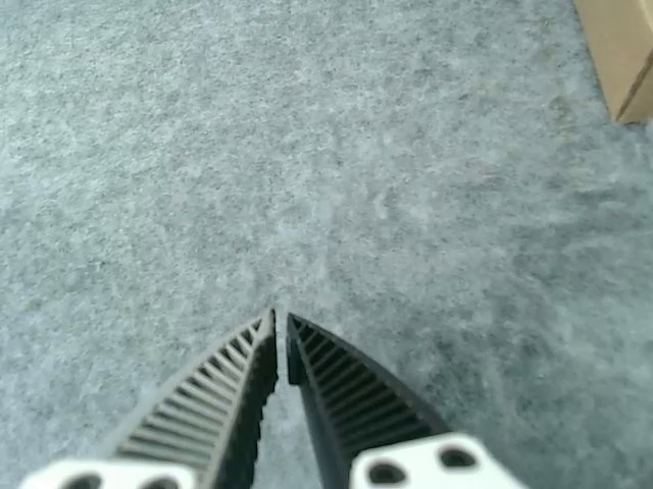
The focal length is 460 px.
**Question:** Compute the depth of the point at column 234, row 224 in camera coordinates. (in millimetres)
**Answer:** 183

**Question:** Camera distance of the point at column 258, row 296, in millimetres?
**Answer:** 170

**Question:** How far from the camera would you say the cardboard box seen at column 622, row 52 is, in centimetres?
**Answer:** 16

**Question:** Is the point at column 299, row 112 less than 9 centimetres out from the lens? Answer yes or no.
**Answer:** no

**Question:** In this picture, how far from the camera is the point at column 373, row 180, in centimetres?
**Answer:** 18

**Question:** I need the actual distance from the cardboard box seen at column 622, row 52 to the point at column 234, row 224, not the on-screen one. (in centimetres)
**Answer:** 16

